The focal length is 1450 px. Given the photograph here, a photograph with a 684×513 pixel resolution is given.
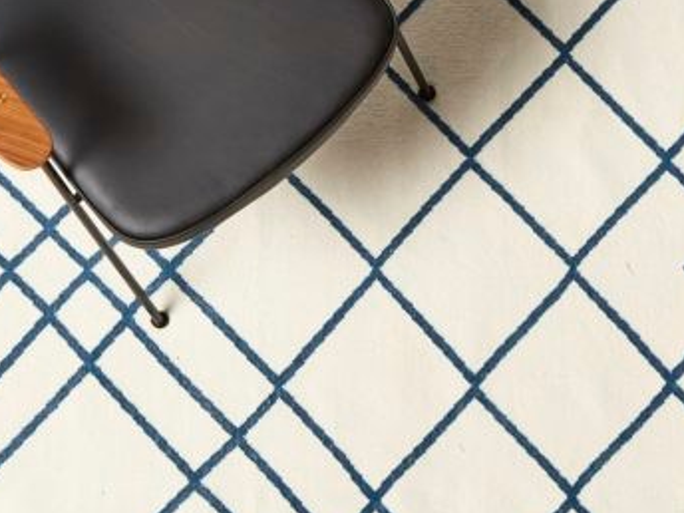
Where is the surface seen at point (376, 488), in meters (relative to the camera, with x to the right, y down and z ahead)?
(0.04, 0.27, 1.73)

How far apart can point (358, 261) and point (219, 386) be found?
8.8 inches

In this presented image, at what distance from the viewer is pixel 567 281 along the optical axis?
174 cm

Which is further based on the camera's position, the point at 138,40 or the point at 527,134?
the point at 527,134

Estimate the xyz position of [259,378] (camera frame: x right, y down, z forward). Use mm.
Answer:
(-98, 146, 1759)

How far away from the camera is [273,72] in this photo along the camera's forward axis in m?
1.49

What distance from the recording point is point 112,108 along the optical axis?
4.90ft

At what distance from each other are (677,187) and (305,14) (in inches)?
21.2

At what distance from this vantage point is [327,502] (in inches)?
68.3

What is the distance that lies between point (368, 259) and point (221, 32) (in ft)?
1.29

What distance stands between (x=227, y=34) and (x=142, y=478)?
572mm

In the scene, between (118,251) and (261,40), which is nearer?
(261,40)

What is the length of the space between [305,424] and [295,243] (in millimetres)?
218

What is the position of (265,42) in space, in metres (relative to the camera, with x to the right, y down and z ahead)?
(-0.08, -0.22, 1.49)

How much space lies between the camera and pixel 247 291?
177cm

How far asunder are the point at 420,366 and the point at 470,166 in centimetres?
25

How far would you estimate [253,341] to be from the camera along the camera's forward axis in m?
1.77

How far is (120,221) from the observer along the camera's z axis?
1.50 metres

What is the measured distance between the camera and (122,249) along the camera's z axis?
5.87 feet

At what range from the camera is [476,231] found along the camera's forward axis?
5.78 ft
